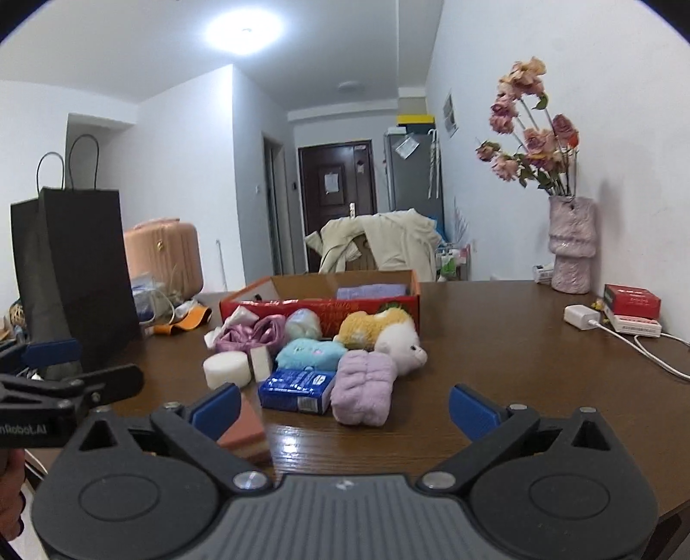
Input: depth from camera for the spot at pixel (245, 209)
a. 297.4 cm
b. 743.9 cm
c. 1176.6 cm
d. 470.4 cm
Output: a
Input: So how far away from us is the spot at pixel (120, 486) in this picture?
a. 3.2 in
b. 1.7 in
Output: b
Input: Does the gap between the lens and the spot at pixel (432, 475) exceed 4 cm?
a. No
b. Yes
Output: b
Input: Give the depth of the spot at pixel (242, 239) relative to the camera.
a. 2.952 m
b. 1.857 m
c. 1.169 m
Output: a
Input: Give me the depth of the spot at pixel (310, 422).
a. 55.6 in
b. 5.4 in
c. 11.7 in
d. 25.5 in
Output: c
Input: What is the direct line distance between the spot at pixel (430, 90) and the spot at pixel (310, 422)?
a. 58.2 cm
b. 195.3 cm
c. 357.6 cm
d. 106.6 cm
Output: c
